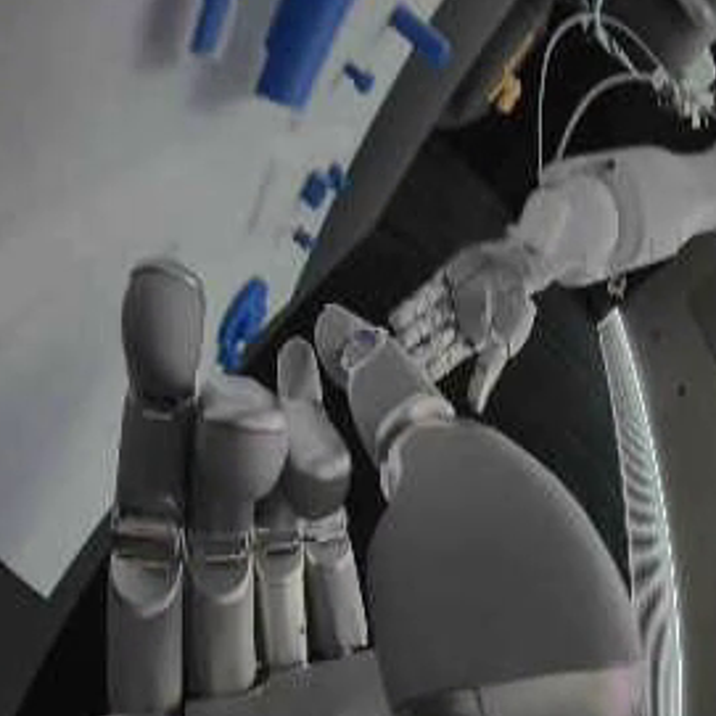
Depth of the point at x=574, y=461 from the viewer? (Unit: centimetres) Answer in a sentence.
The z-distance from the camera to the point at x=574, y=461 is 154.6 centimetres.

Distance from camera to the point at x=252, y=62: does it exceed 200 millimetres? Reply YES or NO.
NO

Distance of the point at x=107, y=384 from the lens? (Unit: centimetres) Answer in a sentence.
The point at x=107, y=384 has a depth from the camera of 18.5 centimetres.

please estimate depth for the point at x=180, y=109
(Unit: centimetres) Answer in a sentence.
The distance from the camera to the point at x=180, y=109 is 13.0 centimetres.

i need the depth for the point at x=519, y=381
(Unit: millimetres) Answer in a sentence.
From the viewpoint of this photo, the point at x=519, y=381 is 1573 millimetres away.

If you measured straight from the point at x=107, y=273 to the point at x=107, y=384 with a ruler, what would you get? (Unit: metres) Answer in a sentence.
The straight-line distance between the point at x=107, y=273 and the point at x=107, y=384 is 0.070 metres.

